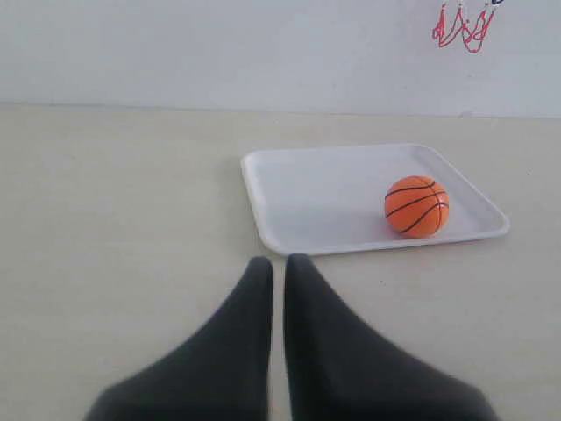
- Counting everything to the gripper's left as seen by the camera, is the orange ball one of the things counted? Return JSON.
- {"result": "no"}
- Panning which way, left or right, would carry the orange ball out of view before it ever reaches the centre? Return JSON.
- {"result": "left"}
